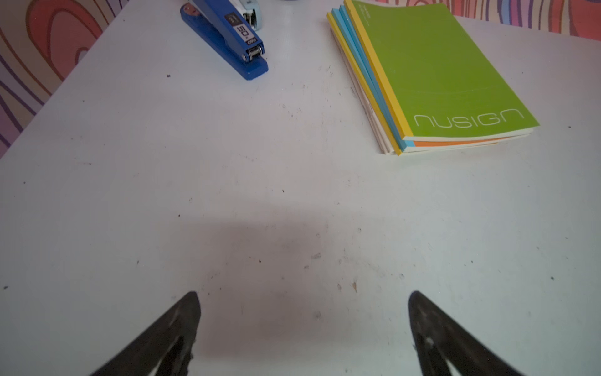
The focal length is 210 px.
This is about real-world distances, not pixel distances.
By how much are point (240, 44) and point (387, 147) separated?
0.587 ft

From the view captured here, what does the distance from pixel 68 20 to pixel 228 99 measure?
0.233 m

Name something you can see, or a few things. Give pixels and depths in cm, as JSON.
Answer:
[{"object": "blue stapler", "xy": [227, 36], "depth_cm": 22.3}, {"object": "green notebook", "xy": [436, 71], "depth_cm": 23.3}]

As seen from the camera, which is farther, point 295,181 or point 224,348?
point 295,181

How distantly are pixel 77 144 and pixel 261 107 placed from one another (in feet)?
0.555

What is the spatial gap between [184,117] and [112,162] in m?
0.072

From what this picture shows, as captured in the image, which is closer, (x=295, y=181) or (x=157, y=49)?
(x=295, y=181)

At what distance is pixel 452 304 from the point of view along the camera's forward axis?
0.528 feet

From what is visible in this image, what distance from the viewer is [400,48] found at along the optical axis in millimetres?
245

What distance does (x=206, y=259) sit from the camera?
15.9 cm

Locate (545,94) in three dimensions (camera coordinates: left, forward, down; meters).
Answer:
(-0.329, 0.283, -0.115)

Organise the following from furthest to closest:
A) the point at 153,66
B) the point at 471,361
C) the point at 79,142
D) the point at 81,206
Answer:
the point at 153,66 > the point at 79,142 > the point at 81,206 > the point at 471,361

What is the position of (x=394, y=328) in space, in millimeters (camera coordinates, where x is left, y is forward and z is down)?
(-67, 150, 96)

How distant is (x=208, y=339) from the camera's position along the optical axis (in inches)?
5.45

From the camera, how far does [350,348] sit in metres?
0.143

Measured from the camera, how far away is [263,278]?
6.17 inches

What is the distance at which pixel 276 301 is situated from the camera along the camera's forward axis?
151 millimetres

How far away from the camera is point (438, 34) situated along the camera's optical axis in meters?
0.266
